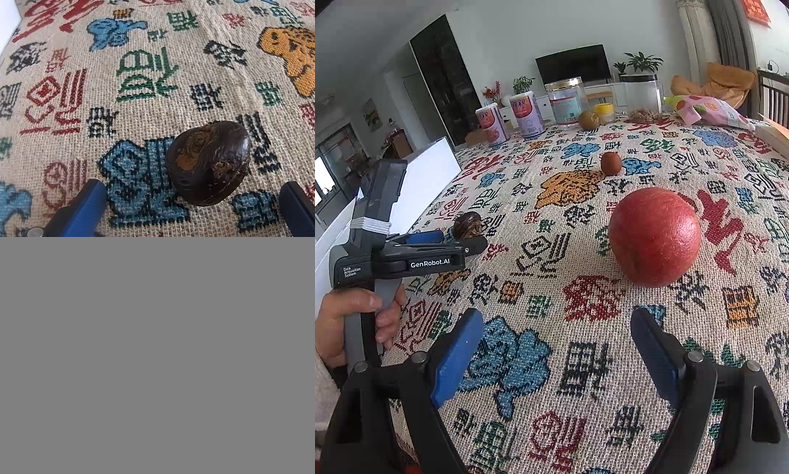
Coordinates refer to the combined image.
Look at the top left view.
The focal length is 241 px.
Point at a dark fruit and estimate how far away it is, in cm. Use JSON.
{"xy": [208, 163], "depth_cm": 9.5}
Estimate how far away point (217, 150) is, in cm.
9.7
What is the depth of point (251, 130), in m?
0.139
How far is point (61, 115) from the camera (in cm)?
14.7
